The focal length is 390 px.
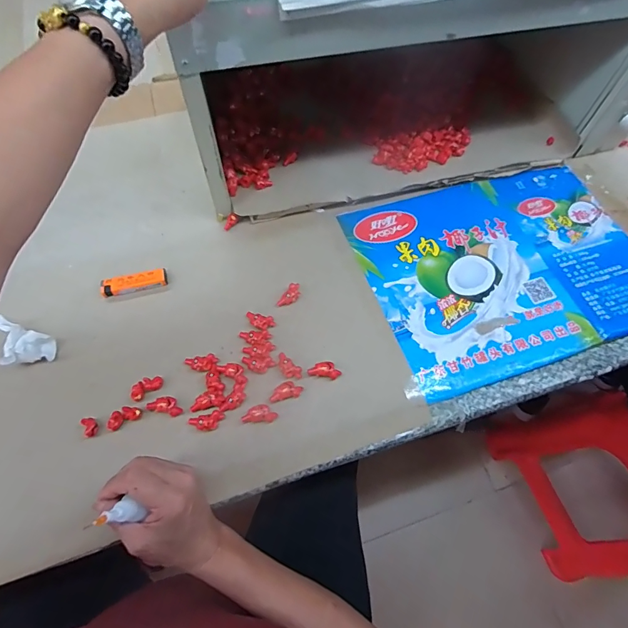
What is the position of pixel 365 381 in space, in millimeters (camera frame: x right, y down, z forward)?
(62, 81, 478)

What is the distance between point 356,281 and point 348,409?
17.1cm

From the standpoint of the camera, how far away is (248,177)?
581 mm

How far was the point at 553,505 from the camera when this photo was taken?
0.962m

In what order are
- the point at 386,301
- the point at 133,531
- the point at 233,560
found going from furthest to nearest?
the point at 386,301 > the point at 233,560 > the point at 133,531

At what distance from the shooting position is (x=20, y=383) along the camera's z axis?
1.473 feet

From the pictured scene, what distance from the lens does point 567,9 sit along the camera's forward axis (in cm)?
43.1

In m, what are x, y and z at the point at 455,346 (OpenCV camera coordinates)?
(0.177, 0.041, 0.494)

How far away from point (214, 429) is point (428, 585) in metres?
0.957

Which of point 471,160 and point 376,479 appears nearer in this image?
point 471,160

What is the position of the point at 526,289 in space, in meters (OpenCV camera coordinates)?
(0.288, -0.034, 0.534)

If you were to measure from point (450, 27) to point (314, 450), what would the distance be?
48.4 centimetres

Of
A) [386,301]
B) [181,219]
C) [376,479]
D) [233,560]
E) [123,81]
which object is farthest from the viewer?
[376,479]

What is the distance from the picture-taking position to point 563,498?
1160 millimetres

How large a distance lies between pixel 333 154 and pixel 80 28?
1.413 ft

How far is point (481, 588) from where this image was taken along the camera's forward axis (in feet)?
3.438

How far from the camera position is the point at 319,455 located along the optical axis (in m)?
0.440

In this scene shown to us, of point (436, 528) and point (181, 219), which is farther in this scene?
point (436, 528)

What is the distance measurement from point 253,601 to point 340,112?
67.5 centimetres

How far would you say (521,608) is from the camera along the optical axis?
1016 millimetres

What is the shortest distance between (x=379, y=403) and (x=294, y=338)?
0.428 feet

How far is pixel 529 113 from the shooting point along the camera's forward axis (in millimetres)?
663

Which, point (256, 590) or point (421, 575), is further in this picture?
point (421, 575)
